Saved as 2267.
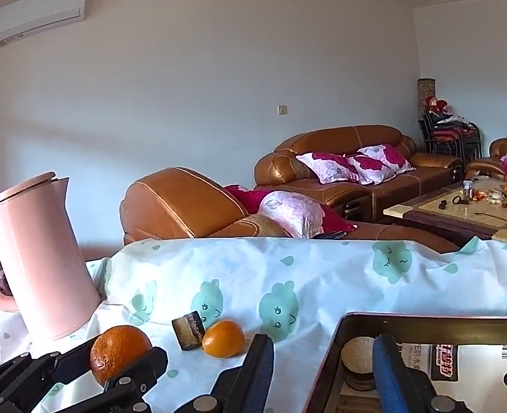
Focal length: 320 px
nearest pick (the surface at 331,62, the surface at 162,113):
The surface at 162,113
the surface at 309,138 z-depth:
2.8 meters
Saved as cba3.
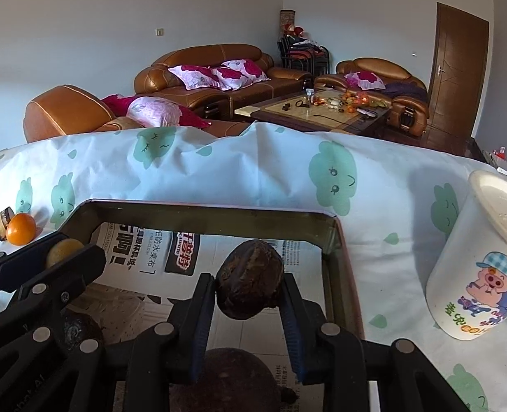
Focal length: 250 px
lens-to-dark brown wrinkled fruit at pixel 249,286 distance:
0.1 meters
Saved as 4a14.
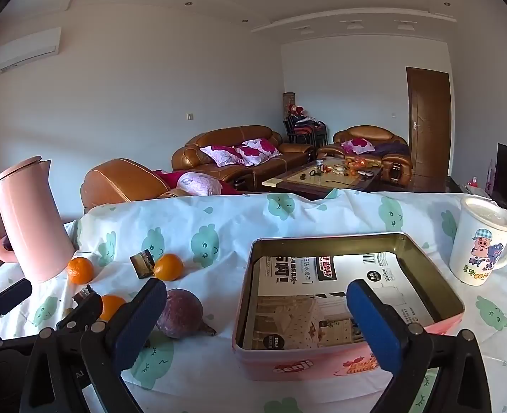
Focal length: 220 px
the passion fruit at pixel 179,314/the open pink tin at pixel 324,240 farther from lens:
The open pink tin
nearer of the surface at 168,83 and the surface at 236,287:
The surface at 236,287
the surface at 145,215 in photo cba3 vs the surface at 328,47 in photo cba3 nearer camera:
The surface at 145,215 in photo cba3
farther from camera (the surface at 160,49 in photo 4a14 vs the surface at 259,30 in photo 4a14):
The surface at 259,30 in photo 4a14
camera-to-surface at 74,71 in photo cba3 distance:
1.6 meters
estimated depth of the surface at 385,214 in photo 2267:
1.6 meters
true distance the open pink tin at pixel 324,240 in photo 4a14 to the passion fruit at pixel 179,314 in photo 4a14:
0.2 meters
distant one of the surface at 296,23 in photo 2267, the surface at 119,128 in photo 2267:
The surface at 296,23 in photo 2267
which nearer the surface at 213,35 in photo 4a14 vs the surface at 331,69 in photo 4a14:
The surface at 213,35 in photo 4a14
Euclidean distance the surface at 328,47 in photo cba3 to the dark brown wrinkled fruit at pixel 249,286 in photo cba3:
4.5 meters
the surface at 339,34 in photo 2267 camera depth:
3.1 meters
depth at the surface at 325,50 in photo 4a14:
3.5 meters
